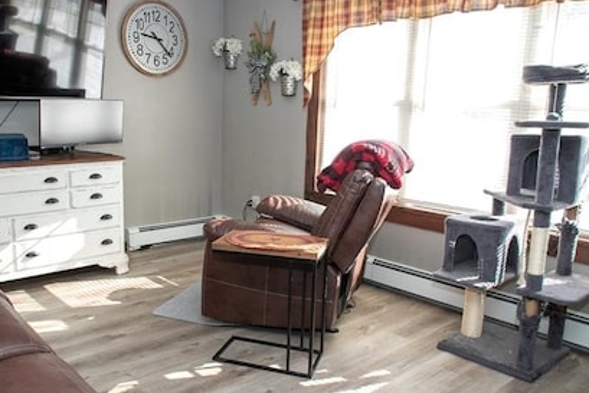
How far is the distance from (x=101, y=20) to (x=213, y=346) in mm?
2550

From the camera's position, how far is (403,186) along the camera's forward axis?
377 centimetres

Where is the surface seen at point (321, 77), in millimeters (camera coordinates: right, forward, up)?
(197, 4106, 890)

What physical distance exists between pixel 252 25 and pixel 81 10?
1.44 metres

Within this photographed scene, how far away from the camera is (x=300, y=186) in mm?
4388

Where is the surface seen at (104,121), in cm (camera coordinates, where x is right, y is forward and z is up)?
(-141, 393, 55)

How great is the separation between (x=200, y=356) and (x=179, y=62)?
287 centimetres

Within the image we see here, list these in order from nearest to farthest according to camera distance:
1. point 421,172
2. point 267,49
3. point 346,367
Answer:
point 346,367, point 421,172, point 267,49

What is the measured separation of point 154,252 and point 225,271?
1.68 metres

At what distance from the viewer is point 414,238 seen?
12.1ft

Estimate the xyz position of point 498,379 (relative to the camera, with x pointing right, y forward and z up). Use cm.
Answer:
(95, 258, -86)

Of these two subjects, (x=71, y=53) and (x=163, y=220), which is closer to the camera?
(x=71, y=53)

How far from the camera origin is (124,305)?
3.26 m

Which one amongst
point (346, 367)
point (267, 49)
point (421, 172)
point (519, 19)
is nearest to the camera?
point (346, 367)

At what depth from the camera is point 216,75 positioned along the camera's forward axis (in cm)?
495

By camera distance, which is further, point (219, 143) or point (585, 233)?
point (219, 143)

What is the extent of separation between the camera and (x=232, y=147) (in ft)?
16.4

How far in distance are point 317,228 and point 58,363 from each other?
5.05ft

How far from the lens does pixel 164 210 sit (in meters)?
4.80

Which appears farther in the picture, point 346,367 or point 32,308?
point 32,308

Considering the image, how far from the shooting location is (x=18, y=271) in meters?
3.37

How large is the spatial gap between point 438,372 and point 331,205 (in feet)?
3.13

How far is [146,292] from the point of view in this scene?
138 inches
